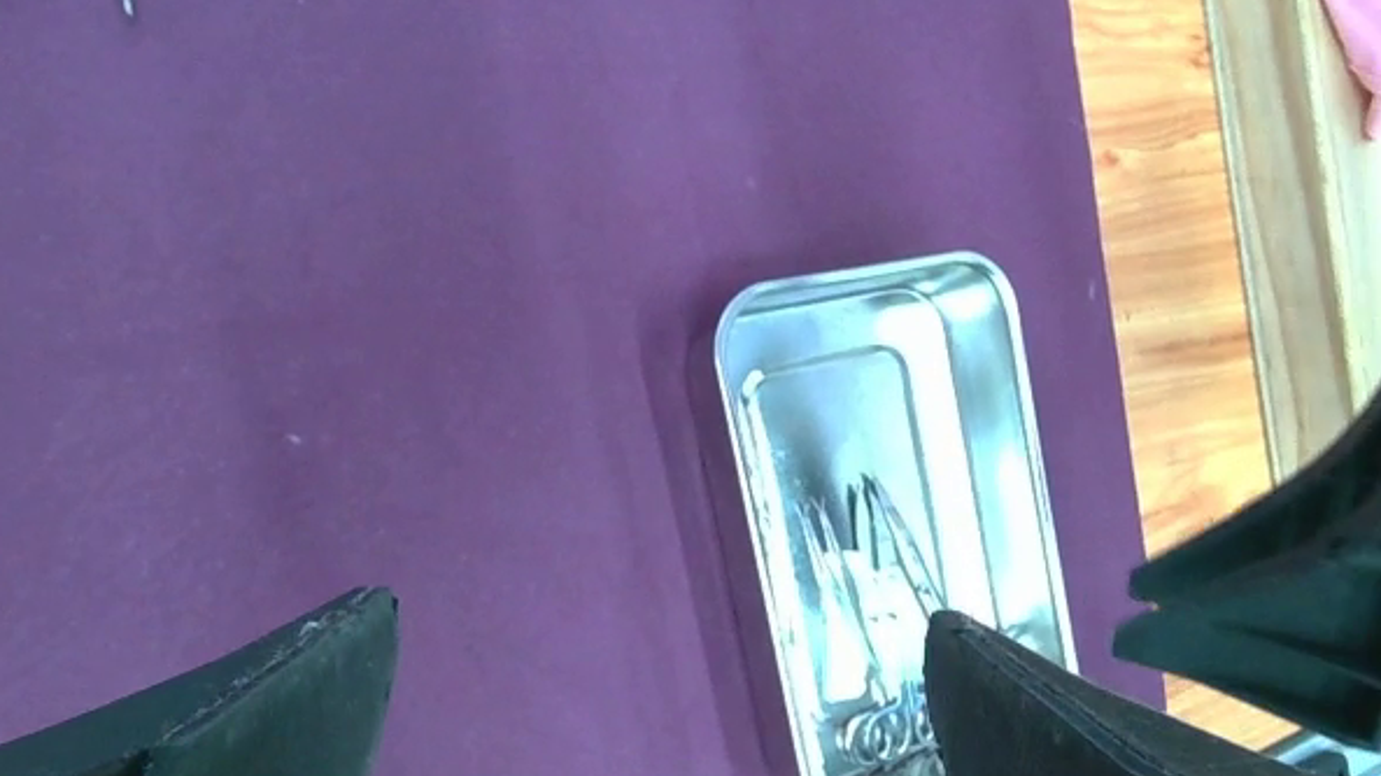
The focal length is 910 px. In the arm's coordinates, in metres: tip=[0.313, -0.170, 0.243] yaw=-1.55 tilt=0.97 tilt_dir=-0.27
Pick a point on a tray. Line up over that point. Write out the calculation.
Tray: at (874, 383)
Going straight down, the gripper lands at: (438, 567)
Gap right in the image ≈ 0.204 m
Gap up in the image ≈ 0.090 m
Image right, in the arm's axes = (cos(yaw), sin(yaw)) = (cos(-1.55), sin(-1.55)) = (0.021, -1.000)
Image up, in the arm's axes = (-sin(yaw), cos(yaw)) = (1.000, 0.021)
Move = gap right * image right + gap up * image up = 0.204 * (0.021, -1.000) + 0.090 * (1.000, 0.021) = (0.094, -0.202) m
New position = tip + move = (0.313, -0.170) + (0.094, -0.202) = (0.407, -0.372) m
Distance to move = sqrt(0.094^2 + (-0.202)^2) = 0.223 m
Lined up before moving (within 0.02 m)? 0.223 >= 0.02, so no
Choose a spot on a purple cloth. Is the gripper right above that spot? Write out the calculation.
Purple cloth: at (310, 278)
Going straight down, the gripper lands at: (438, 567)
Gap right in the image ≈ -0.052 m
Gap up in the image ≈ 0.106 m
Image right, in the arm's axes = (cos(yaw), sin(yaw)) = (cos(-1.55), sin(-1.55)) = (0.021, -1.000)
Image up, in the arm's axes = (-sin(yaw), cos(yaw)) = (1.000, 0.021)
Move = gap right * image right + gap up * image up = -0.052 * (0.021, -1.000) + 0.106 * (1.000, 0.021) = (0.105, 0.054) m
New position = tip + move = (0.313, -0.170) + (0.105, 0.054) = (0.418, -0.116) m
Distance to move = sqrt(0.105^2 + 0.054^2) = 0.118 m
Lined up (within 0.02 m)? 0.118 >= 0.02, so no
